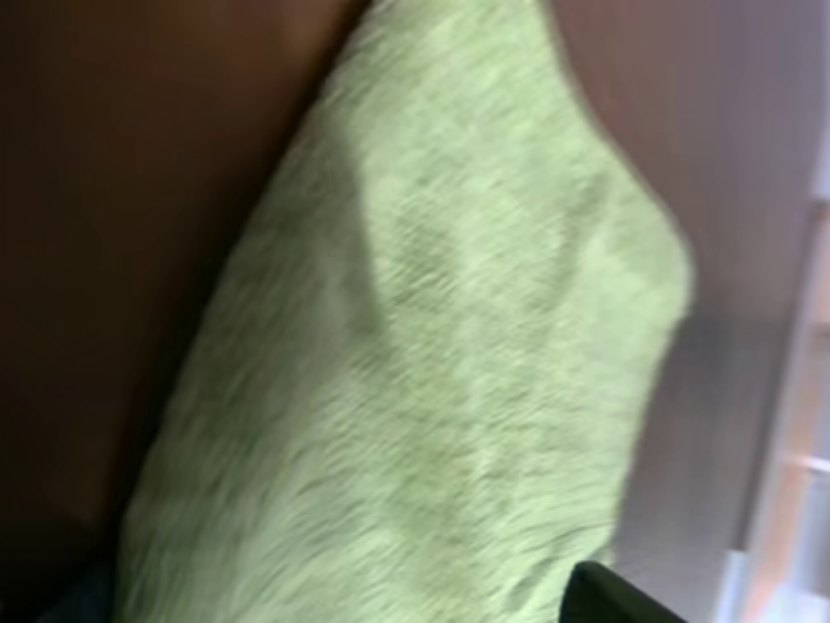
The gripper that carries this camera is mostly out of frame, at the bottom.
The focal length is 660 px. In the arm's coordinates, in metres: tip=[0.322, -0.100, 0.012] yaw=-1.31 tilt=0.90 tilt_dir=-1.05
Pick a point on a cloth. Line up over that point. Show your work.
Cloth: at (376, 499)
Where the gripper would land: (212, 538)
Error right in the picture ≈ 0.046 m
Error up in the picture ≈ -0.009 m (as if seen from straight overhead; perspective puts the point's pixel above the landing spot)
Picture right, in the arm's axes = (cos(yaw), sin(yaw)) = (cos(-1.31), sin(-1.31)) = (0.258, -0.966)
Picture up, in the arm's axes = (-sin(yaw), cos(yaw)) = (0.966, 0.258)
Move = error right · picture right + error up · picture up = 0.046 · (0.258, -0.966) + (-0.009) · (0.966, 0.258) = (0.003, -0.047) m
Goal = tip + move = (0.322, -0.100) + (0.003, -0.047) = (0.325, -0.147) m
Length of the move = √(0.003² + (-0.047)²) = 0.047 m
Already lined up (within 0.02 m)? 0.047 ≥ 0.02, so no
